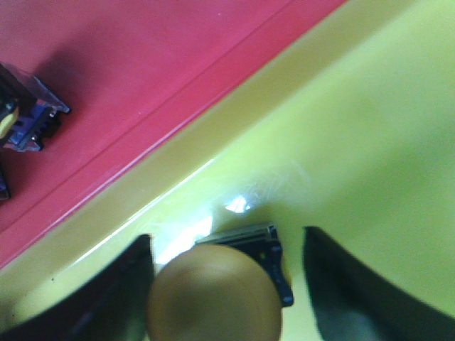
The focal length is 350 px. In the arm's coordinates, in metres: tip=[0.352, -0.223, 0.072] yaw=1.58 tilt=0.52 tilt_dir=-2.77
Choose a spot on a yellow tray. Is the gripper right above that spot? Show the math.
Yellow tray: at (334, 140)
Where the gripper would land: (234, 258)
Offset right in the picture ≈ 0.039 m
Offset up in the picture ≈ 0.048 m
Picture right, in the arm's axes = (cos(yaw), sin(yaw)) = (cos(1.58), sin(1.58)) = (-0.009, 1.000)
Picture up, in the arm's axes = (-sin(yaw), cos(yaw)) = (-1.000, -0.009)
Move = offset right × picture right + offset up × picture up = 0.039 × (-0.009, 1.000) + 0.048 × (-1.000, -0.009) = (-0.048, 0.039) m
Goal = tip + move = (0.352, -0.223) + (-0.048, 0.039) = (0.304, -0.184) m
Distance to move = √((-0.048)² + 0.039²) = 0.062 m
Lined up (within 0.02 m)? 0.062 ≥ 0.02, so no
